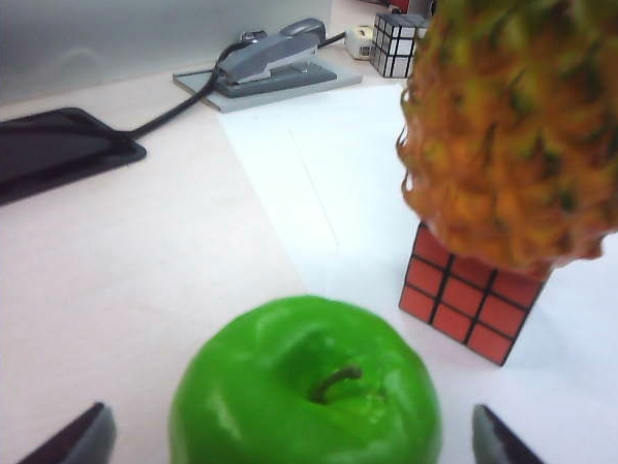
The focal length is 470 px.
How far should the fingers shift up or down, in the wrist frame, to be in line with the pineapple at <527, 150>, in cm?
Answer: 2.8 up
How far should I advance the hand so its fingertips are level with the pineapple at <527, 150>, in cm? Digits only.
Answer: 7.6
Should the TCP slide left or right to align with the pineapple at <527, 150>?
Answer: right
